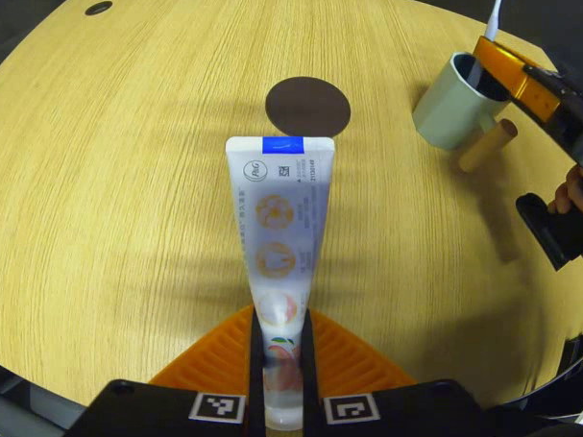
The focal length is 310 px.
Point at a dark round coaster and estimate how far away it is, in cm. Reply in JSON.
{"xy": [307, 106], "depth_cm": 32.7}
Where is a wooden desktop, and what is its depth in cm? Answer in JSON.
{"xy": [98, 194], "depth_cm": 26.5}
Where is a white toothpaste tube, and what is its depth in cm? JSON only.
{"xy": [280, 213], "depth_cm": 10.3}
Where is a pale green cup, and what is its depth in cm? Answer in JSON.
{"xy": [455, 105], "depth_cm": 25.9}
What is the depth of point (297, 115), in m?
0.32
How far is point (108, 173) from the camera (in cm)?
27.7
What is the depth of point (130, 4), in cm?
42.4
